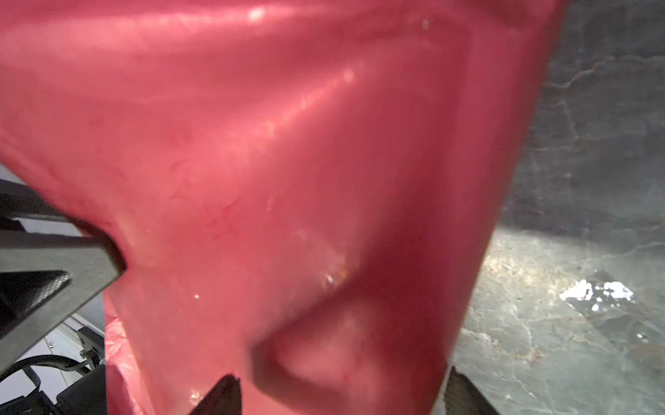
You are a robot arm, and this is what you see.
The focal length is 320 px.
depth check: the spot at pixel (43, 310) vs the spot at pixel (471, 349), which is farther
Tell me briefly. The spot at pixel (471, 349).
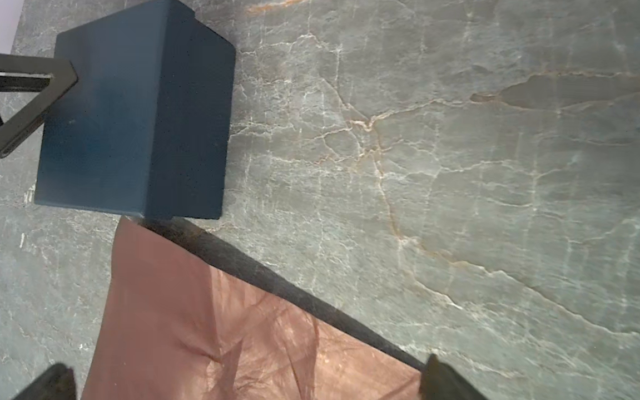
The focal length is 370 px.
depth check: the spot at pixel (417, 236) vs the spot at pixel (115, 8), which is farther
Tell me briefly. The spot at pixel (115, 8).
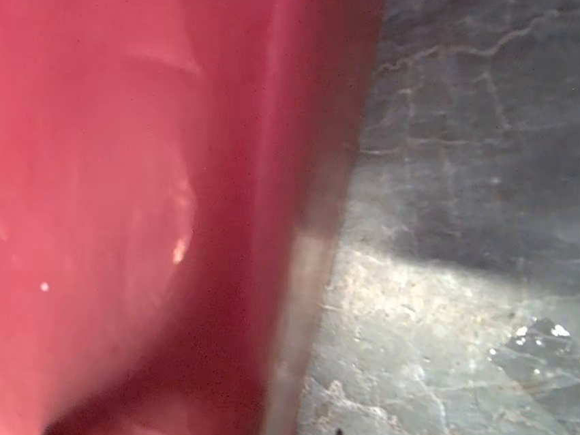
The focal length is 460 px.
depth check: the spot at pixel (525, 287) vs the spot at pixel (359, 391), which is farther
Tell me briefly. The spot at pixel (359, 391).
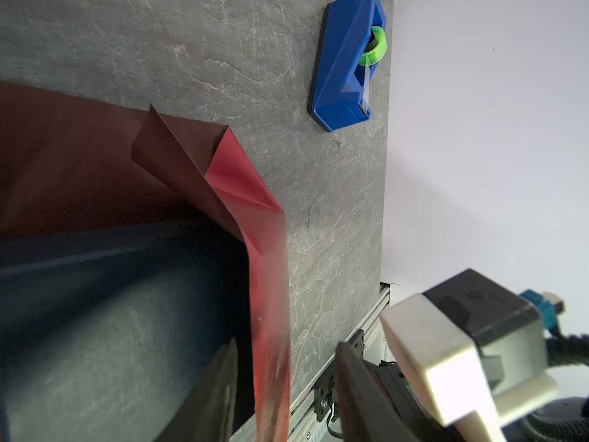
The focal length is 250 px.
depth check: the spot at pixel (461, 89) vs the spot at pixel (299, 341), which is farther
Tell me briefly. The spot at pixel (461, 89).
